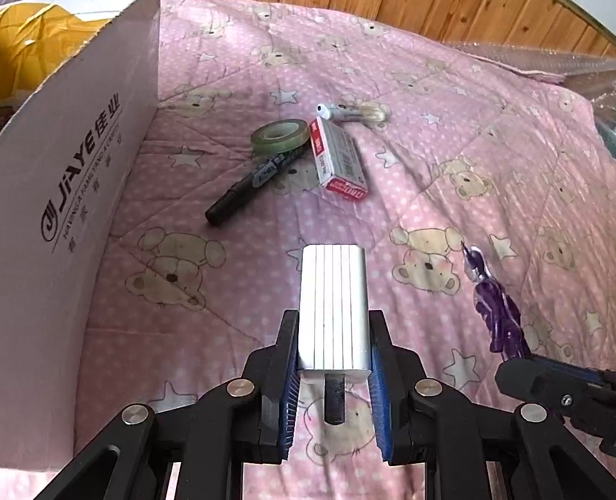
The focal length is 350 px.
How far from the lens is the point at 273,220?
0.780 feet

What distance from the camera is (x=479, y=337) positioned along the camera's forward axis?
214 millimetres

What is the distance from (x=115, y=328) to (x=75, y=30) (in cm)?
24.6

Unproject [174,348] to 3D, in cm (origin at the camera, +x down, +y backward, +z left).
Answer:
(5.4, -17.5, 7.3)

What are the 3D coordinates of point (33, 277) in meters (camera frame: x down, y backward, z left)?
(0.013, -0.107, 0.110)

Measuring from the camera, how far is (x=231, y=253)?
0.216 meters

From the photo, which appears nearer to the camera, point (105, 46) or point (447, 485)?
point (447, 485)

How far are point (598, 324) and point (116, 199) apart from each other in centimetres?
41.5

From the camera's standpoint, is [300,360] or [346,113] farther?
[346,113]

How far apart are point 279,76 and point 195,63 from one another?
0.329 ft

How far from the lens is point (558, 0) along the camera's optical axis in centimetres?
42.5

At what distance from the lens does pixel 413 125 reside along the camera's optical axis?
13.60 inches

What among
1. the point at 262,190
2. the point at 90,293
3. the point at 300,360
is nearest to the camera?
the point at 300,360

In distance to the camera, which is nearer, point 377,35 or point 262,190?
point 262,190

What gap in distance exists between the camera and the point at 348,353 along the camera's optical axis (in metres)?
0.101

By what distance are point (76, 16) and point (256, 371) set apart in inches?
11.97

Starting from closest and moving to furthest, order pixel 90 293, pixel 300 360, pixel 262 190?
pixel 300 360 < pixel 90 293 < pixel 262 190

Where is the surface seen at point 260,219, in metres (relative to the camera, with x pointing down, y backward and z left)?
(-0.020, -0.236, 0.033)

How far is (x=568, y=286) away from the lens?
0.259m

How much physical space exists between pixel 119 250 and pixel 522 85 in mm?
715

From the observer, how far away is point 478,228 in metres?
0.272

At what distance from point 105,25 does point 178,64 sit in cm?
22.7

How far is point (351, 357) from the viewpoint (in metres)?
0.100
